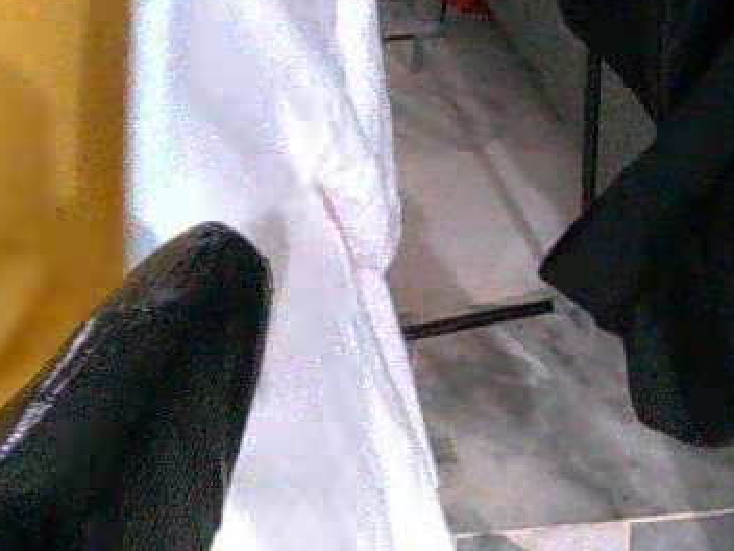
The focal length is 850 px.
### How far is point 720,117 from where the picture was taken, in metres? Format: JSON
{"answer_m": 0.386}

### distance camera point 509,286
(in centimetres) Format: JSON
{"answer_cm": 108.2}

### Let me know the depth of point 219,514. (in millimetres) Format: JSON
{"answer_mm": 91}

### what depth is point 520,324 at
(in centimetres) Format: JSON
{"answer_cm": 104.2}

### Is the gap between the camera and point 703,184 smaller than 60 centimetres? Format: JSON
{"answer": true}

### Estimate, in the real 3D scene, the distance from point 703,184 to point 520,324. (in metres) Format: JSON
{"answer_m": 0.643}

